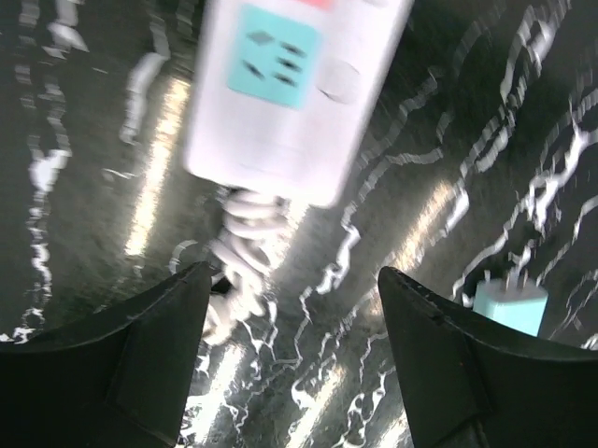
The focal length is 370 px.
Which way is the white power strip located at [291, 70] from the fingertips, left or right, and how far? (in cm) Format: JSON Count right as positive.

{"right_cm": -0.2}

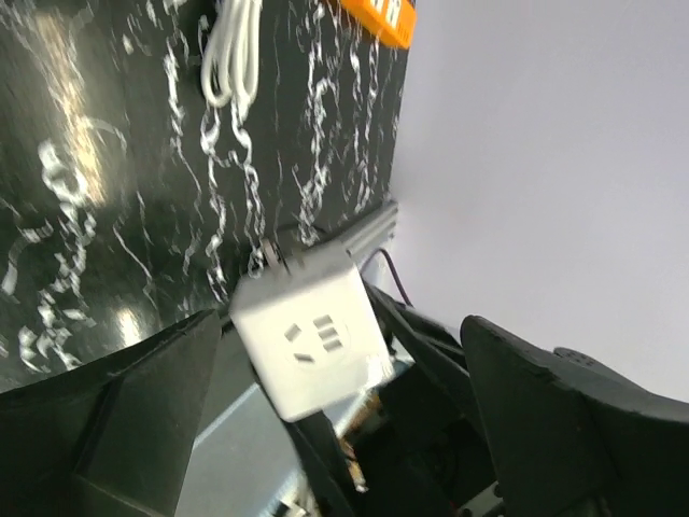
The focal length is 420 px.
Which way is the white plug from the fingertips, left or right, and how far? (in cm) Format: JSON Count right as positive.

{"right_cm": -1.7}

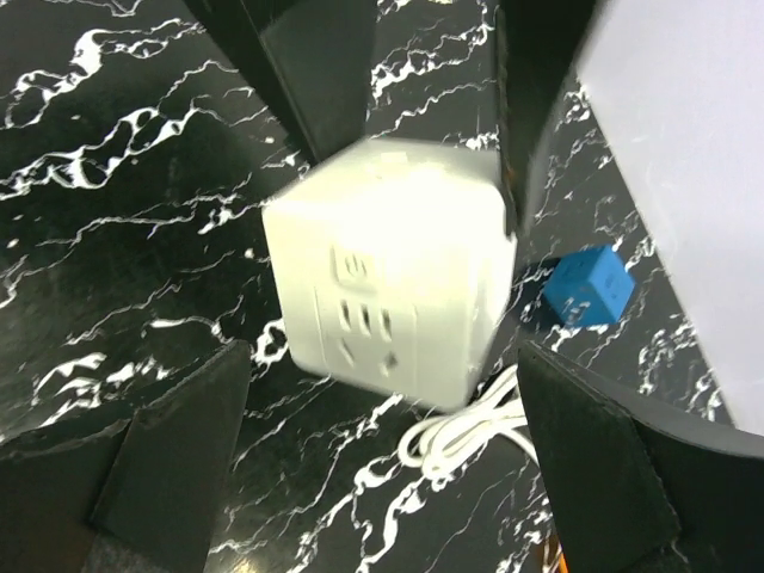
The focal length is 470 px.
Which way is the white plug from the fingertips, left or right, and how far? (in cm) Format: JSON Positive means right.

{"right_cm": 0.3}

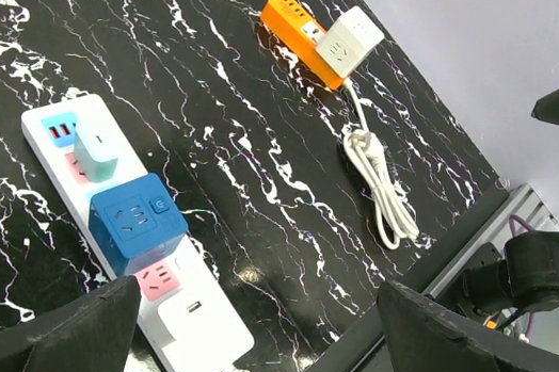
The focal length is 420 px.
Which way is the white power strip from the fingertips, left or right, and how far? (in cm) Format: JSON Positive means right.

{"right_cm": -5.5}

